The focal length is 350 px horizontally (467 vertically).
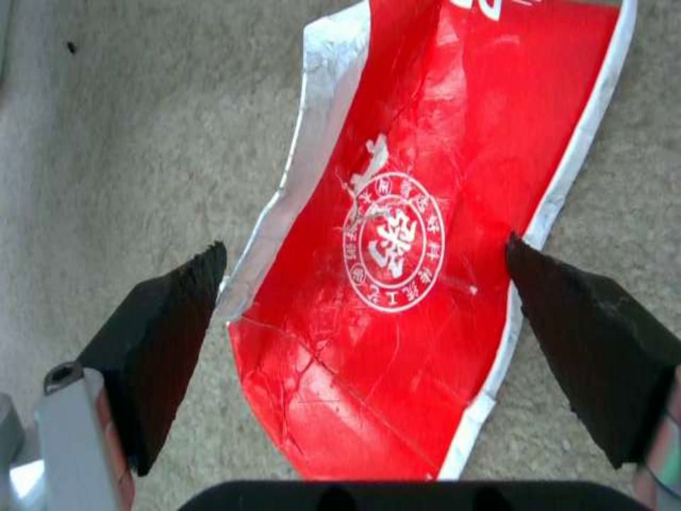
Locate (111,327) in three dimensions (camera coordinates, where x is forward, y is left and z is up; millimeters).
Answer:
(84, 56, -13)

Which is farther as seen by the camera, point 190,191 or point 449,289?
point 190,191

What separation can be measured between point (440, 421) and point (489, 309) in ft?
0.13

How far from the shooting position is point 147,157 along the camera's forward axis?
24.0 centimetres

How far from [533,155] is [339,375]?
10.2 centimetres

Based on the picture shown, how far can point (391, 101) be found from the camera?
14.5 cm

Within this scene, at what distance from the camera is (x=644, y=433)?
7.2 cm

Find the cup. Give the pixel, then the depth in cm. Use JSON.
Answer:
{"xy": [425, 233], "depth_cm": 14.2}

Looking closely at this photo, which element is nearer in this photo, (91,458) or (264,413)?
(91,458)

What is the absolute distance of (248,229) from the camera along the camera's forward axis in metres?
0.19

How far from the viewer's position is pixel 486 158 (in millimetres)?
134

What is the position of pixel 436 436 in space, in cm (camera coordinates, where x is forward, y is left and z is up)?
(13.8, -3.9, -5.4)

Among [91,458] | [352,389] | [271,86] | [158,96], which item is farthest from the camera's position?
[158,96]

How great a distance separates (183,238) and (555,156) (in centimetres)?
20.1

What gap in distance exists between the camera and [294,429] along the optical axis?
0.15 meters

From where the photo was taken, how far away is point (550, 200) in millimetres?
125

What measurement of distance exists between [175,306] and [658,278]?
0.15 metres

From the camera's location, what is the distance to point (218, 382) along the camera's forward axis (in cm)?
19.6
